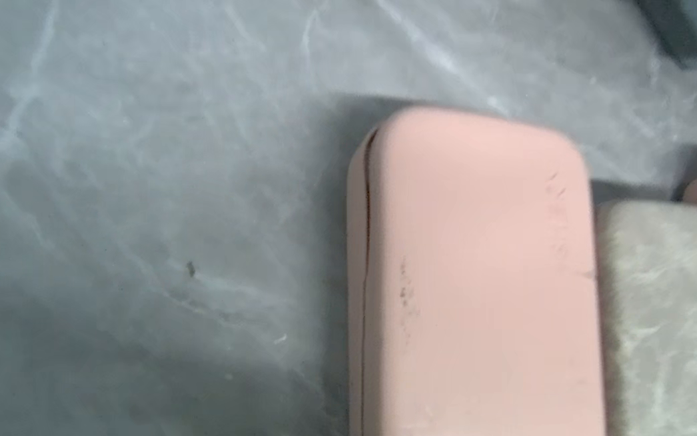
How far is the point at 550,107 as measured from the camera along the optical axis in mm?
174

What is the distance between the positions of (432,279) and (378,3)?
9.8 cm

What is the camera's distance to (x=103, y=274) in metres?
0.124

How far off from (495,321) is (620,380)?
43mm

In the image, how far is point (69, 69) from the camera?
134mm

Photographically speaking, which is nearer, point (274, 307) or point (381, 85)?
point (274, 307)

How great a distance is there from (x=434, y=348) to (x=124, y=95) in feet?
0.358

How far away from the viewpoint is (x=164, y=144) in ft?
0.444

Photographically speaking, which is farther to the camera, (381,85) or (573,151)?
(381,85)

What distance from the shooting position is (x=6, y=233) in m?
0.121

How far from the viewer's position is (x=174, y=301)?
5.00 inches

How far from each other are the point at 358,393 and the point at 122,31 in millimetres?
119

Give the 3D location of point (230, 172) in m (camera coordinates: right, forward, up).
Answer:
(-0.035, 0.138, 0.012)

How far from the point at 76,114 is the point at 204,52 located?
39mm

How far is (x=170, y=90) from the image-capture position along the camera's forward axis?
0.139 meters

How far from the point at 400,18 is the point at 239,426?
136 millimetres

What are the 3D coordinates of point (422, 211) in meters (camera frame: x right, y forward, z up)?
(0.020, 0.119, 0.001)

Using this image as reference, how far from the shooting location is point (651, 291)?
0.130m

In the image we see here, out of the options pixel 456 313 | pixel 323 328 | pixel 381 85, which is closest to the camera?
pixel 456 313

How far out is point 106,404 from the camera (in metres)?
0.118

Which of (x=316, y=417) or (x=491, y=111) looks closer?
(x=316, y=417)

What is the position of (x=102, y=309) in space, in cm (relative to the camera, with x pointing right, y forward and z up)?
(-6.5, 12.2, -2.3)

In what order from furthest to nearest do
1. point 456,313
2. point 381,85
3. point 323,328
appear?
point 381,85
point 323,328
point 456,313
